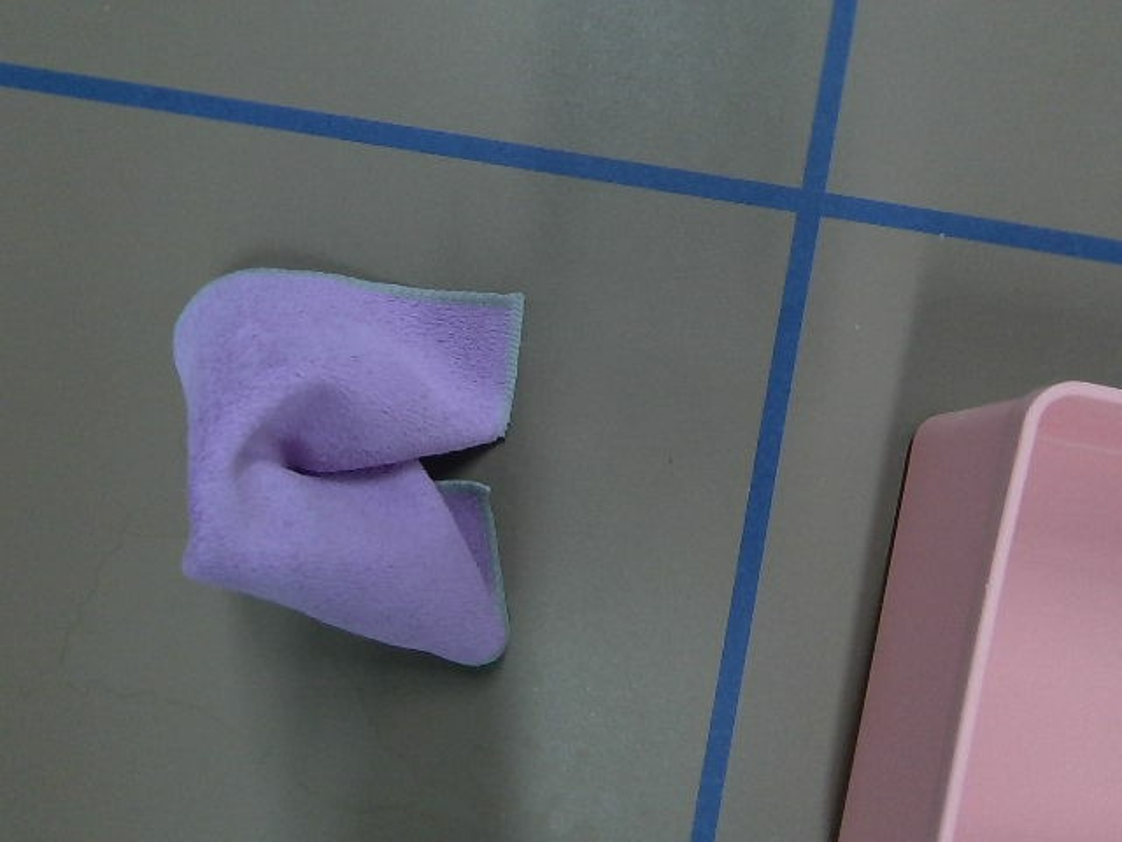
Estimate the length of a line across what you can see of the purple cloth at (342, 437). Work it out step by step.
True span ≈ 13.7 cm
Edges: (333, 625), (350, 280)
Span in the image = √((350 − 333)² + (625 − 280)²) = 345 px
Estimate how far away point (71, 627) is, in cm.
35.6
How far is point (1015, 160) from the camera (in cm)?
34.6
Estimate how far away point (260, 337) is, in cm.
27.6
